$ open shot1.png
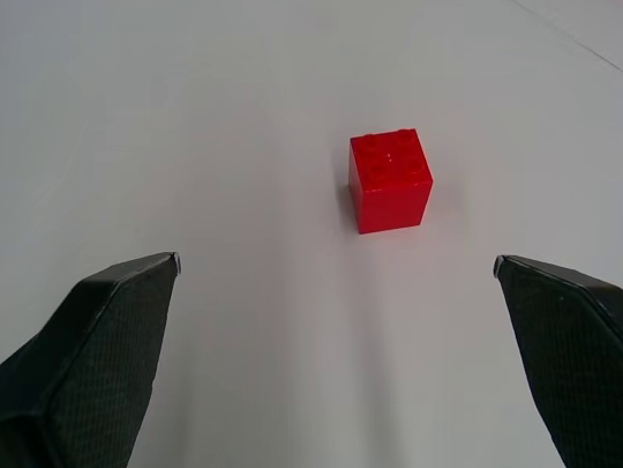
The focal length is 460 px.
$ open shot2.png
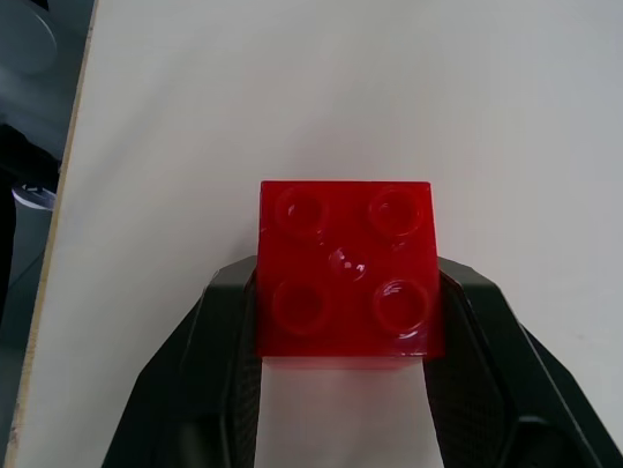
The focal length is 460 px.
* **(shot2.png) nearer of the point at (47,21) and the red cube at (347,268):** The red cube at (347,268).
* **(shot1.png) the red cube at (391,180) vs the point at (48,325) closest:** The point at (48,325).
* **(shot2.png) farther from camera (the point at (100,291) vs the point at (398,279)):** The point at (100,291).
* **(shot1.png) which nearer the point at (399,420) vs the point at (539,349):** The point at (539,349).
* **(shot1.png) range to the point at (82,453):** 6 cm.
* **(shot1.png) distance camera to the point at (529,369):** 9 cm.
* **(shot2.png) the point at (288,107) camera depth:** 14 cm.
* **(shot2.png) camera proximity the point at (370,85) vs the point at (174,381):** The point at (174,381).
